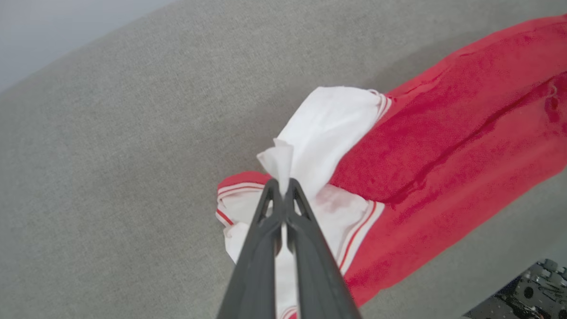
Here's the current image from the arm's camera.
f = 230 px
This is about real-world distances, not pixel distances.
(1) So how far is point 156,225 from point 46,308? Write numbers in words.
Solution: fifteen centimetres
(2) Work out how far point 36,287 is from point 481,188. Write numbers in words.
Solution: fifty-one centimetres
(3) Camera distance of point 364,50? Write numbers in words.
Solution: twenty-seven centimetres
(4) Length of the straight line joining point 214,193 and point 364,50? Write numbers in words.
Solution: twenty-four centimetres
